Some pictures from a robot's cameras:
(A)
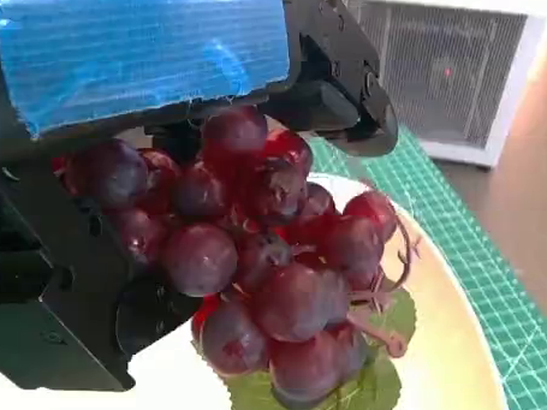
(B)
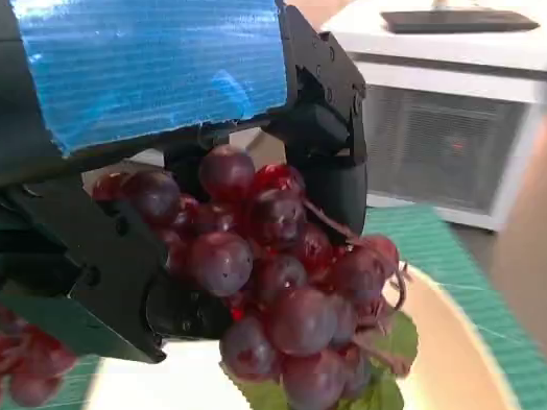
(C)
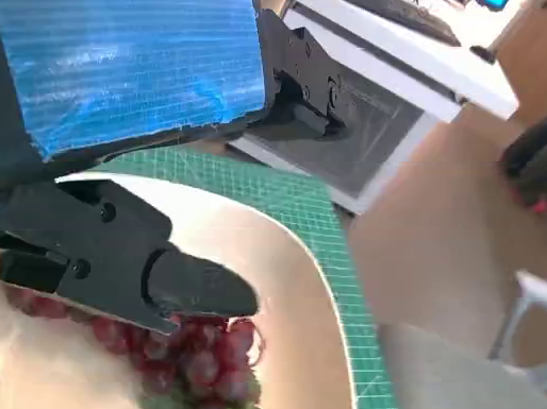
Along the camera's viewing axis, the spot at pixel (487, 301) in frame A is 31 cm out.
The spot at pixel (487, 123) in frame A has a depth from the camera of 157 cm.
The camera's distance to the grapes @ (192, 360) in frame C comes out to 25 cm.
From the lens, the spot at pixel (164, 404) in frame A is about 26 cm away.
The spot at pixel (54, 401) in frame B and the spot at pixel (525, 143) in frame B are 158 cm apart.
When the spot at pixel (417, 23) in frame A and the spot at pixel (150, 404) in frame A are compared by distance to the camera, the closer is the spot at pixel (150, 404) in frame A.
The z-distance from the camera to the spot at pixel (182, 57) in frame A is 7 cm.
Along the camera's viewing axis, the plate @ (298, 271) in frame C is 32 cm out.
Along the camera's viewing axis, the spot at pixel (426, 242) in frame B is 43 cm out.
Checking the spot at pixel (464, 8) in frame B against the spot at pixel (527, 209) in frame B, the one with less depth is the spot at pixel (464, 8) in frame B.
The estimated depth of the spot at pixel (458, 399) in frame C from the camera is 72 cm.
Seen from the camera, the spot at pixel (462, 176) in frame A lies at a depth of 163 cm.
